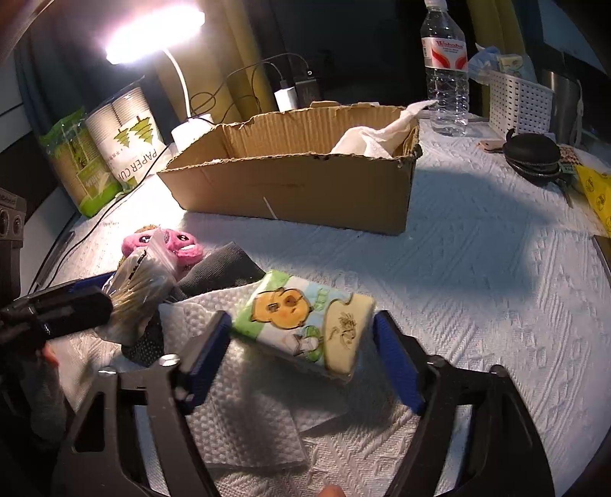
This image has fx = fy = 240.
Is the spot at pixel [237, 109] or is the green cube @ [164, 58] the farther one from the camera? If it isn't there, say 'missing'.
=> missing
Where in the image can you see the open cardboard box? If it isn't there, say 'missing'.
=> [298, 180]
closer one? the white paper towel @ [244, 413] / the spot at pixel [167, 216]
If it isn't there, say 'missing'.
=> The white paper towel @ [244, 413]
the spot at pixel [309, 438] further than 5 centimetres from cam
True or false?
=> True
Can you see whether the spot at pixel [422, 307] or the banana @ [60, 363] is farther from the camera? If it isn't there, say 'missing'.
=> missing
